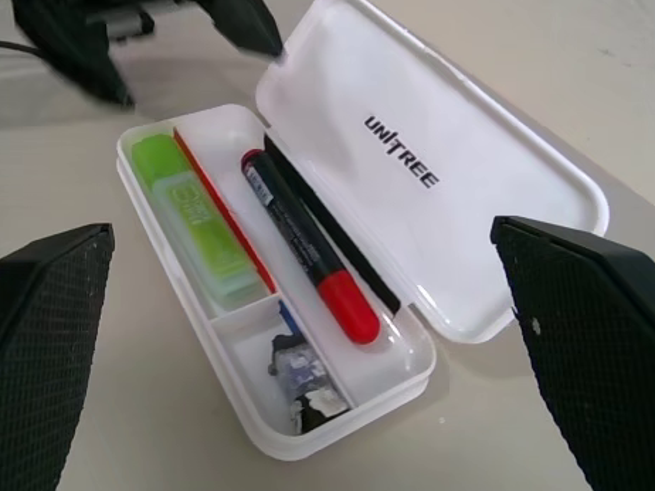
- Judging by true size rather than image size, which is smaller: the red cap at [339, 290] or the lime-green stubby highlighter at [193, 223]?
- The red cap.
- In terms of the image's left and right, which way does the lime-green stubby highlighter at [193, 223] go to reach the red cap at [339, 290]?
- Right.
